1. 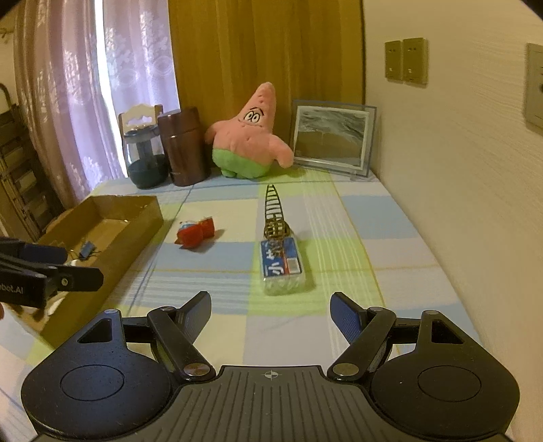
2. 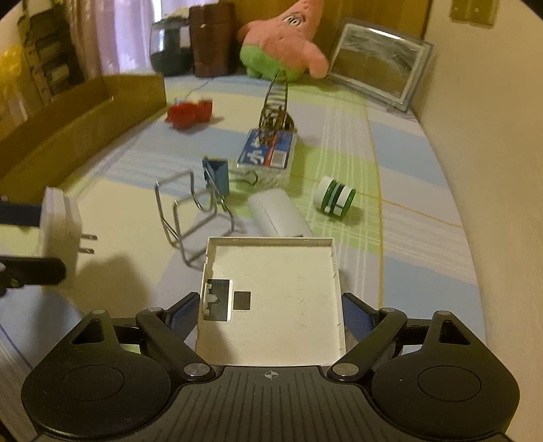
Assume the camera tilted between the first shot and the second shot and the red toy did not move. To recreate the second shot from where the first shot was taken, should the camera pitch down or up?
down
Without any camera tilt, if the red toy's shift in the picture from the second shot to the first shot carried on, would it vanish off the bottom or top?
bottom
